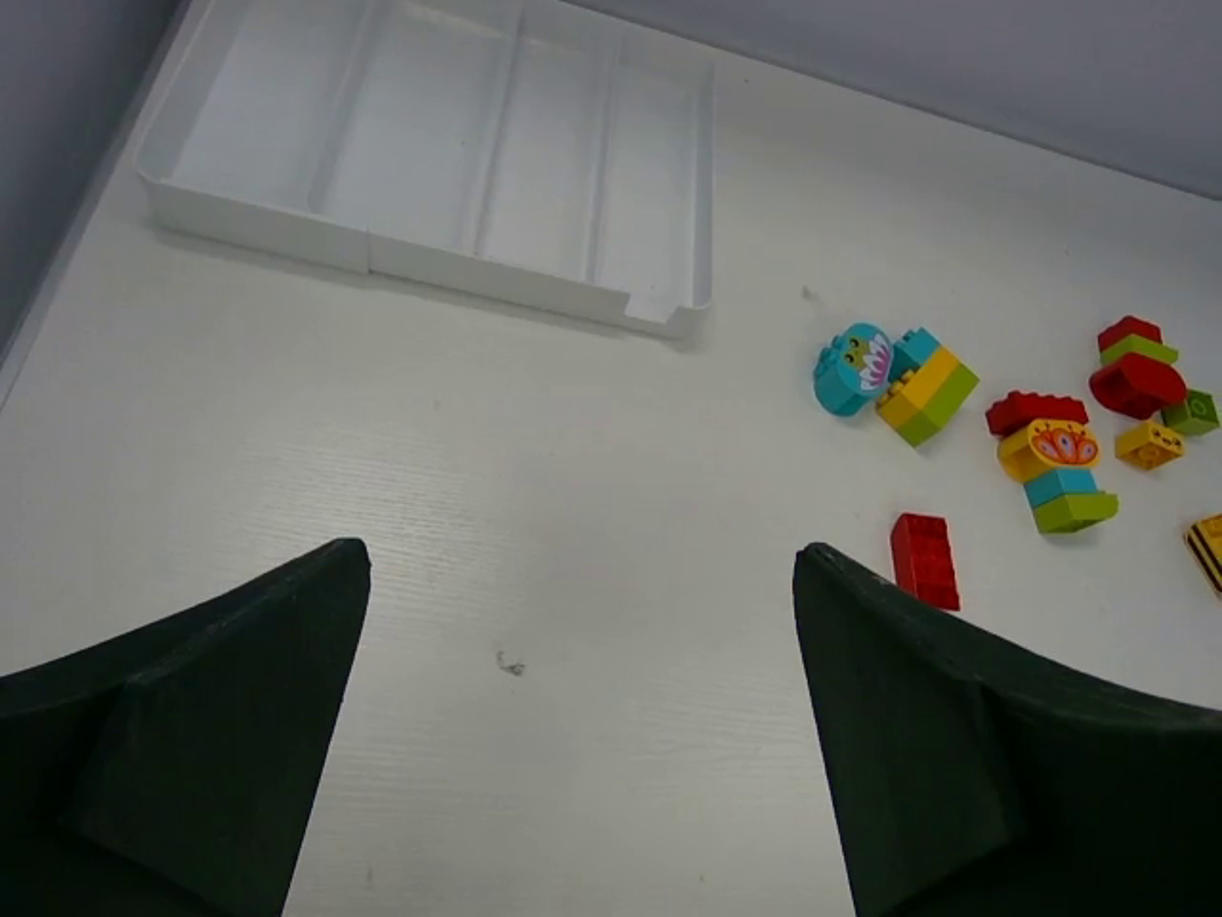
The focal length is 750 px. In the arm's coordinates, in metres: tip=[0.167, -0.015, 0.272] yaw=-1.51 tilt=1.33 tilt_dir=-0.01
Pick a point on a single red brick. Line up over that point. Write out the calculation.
Single red brick: pixel (925, 558)
Spot straight below the gripper: (456, 714)
Gap right in the image ~ 0.281 m
Gap up in the image ~ 0.102 m
Image right, in the arm's axes = (cos(yaw), sin(yaw)) = (cos(-1.51), sin(-1.51)) = (0.061, -0.998)
Image up, in the arm's axes = (-sin(yaw), cos(yaw)) = (0.998, 0.061)
Move = gap right * image right + gap up * image up = 0.281 * (0.061, -0.998) + 0.102 * (0.998, 0.061) = (0.119, -0.274) m
Target = tip + move = (0.167, -0.015) + (0.119, -0.274) = (0.286, -0.289) m
Distance to move = sqrt(0.119**2 + (-0.274)**2) = 0.299 m
Lined up before the move (within 0.02 m)? 0.299 >= 0.02, so no
